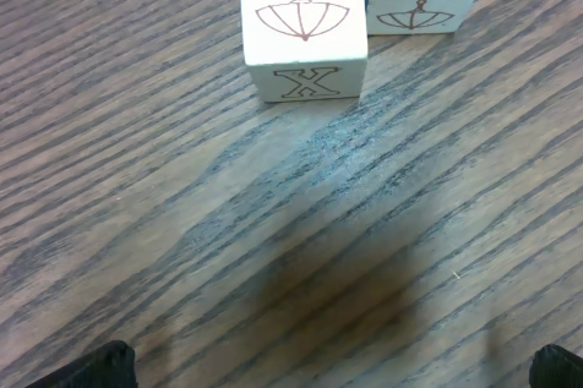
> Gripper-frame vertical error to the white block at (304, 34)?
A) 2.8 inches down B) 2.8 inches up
B)
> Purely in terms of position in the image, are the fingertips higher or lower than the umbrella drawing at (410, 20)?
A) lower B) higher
A)
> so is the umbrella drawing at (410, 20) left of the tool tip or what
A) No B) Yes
A)
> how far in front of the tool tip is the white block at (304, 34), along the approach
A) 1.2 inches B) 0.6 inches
A)
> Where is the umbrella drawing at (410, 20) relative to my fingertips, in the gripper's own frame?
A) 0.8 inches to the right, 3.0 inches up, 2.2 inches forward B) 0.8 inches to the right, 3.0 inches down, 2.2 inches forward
A)
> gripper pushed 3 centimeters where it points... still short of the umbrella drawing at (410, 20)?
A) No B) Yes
B)
